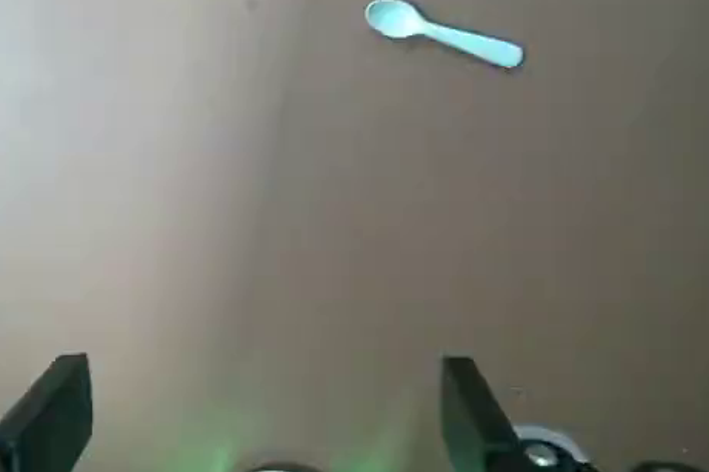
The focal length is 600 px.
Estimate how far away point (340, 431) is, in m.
0.68
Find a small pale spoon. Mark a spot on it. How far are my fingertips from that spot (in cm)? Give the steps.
Where the fingertips would meet: pixel (270, 363), depth ~ 15.6 cm
Small pale spoon: pixel (445, 34), depth ~ 56.8 cm
Ahead = object depth - fingertip depth = 56.8 - 15.6 = 41.2 cm
Right of the fingertips ~ 14.4 cm
Down from the fingertips ~ -17.0 cm
Total distance = sqrt(ahead**2 + right**2 + down**2) = sqrt(41.2**2 + 14.4**2 + (-17.0)**2) = 46.8 cm
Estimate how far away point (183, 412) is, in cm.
67.4
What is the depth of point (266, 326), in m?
0.65
